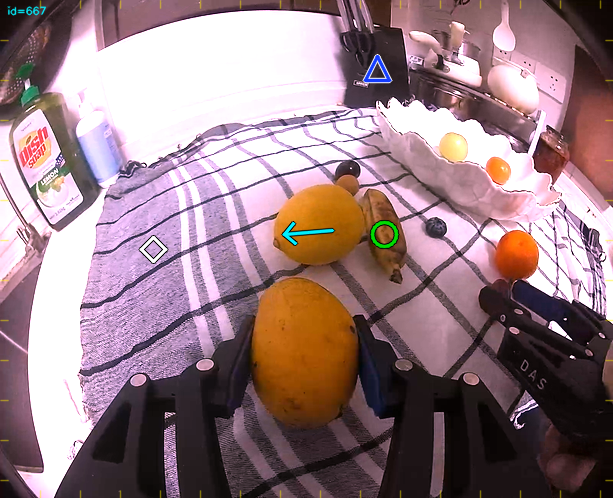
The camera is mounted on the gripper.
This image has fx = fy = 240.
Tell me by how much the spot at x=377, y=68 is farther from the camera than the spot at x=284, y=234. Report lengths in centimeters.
21
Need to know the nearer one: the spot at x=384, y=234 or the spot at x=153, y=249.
spot at x=384, y=234
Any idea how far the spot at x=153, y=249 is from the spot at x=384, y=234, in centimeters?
20
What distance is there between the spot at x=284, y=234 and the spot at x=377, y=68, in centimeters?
47
